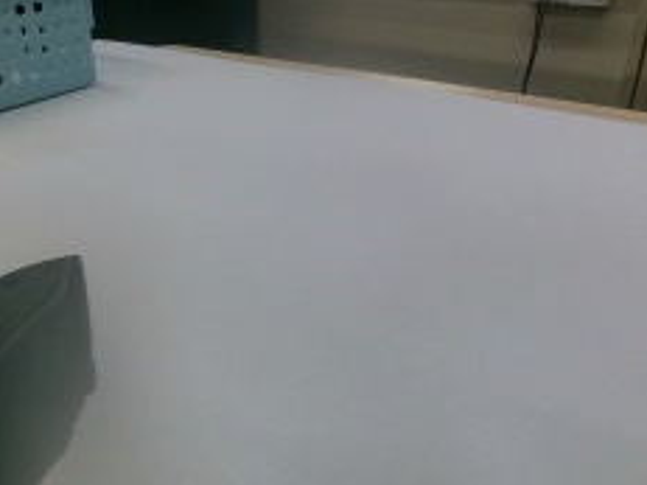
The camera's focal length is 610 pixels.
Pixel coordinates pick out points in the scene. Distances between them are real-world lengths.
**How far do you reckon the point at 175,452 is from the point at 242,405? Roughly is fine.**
1 inch

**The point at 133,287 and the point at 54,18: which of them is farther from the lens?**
The point at 54,18

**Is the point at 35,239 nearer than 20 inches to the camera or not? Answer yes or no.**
Yes

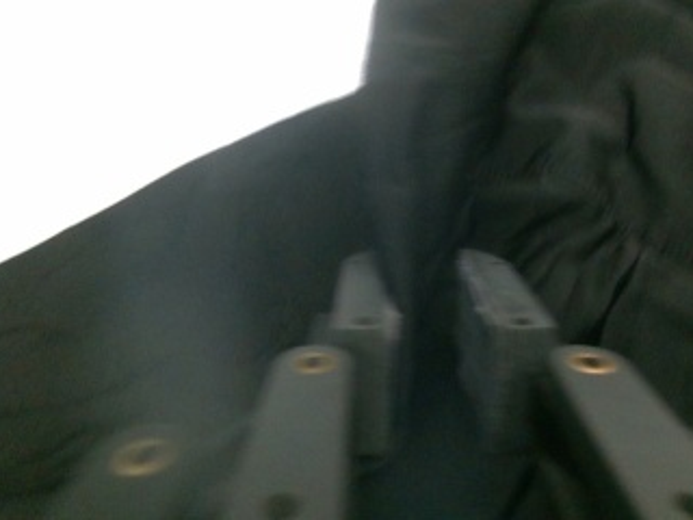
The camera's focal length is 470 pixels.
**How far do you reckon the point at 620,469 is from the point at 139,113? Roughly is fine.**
7 inches

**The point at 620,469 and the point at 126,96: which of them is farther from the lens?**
The point at 126,96

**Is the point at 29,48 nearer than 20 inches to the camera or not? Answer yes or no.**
Yes

